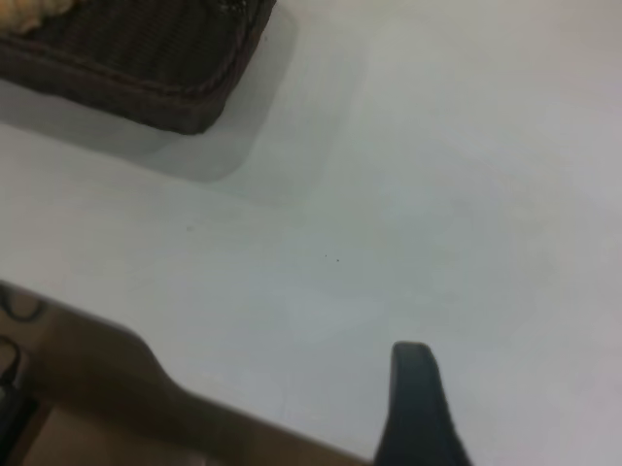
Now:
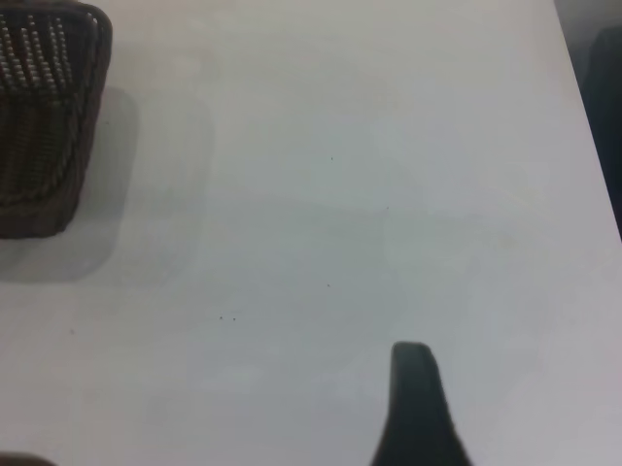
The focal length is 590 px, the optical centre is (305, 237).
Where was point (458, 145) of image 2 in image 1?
[621, 147]
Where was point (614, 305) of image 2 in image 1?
out of view
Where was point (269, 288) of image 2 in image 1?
[381, 242]
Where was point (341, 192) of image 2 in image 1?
[480, 165]
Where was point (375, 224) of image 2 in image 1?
[507, 207]
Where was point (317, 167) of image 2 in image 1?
[461, 133]
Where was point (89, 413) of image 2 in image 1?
[187, 308]
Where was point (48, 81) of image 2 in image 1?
out of view
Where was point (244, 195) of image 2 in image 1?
[380, 143]
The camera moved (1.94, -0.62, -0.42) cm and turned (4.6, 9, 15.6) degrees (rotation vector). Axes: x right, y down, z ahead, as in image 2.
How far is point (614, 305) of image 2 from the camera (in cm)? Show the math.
In image 1: out of view, so can't triangulate
Depth by eye ≈ 47.7 cm
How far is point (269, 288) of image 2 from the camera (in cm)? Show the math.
In image 1: (381, 242)
Lens distortion: small
Without the rotation = (381, 242) rotated by (-4.6, -9, -15.6) degrees = (294, 281)
Parallax in x = 294 - 269 = 25 px
Pixels from centre = 294 - 305 = -11 px
Depth = (focal length * move right - pixels from centre * move ahead) / parallax = (590 * 1.94 - (-11) * (-0.42)) / 25 = (1144.6 - 4.62) / 25 = 1139.98 / 25 = 45.6 cm
